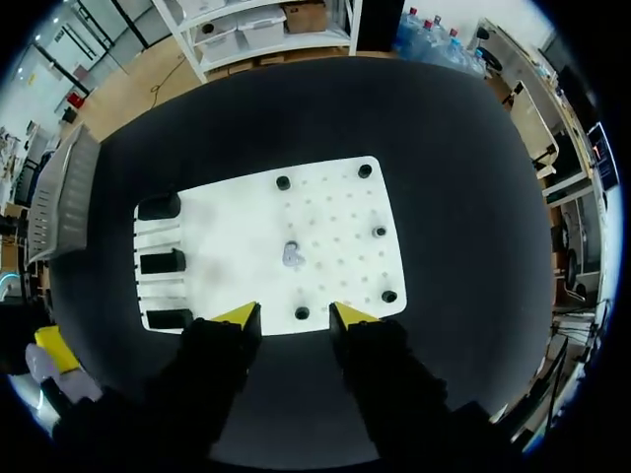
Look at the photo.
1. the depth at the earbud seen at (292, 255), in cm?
15.8 centimeters
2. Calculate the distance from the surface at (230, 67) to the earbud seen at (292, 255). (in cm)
168.4 centimeters
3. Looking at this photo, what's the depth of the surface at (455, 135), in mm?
206 millimeters
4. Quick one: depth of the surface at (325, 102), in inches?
8.7 inches
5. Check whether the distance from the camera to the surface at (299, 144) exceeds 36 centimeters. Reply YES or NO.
NO
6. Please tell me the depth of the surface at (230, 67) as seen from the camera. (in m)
1.150 meters
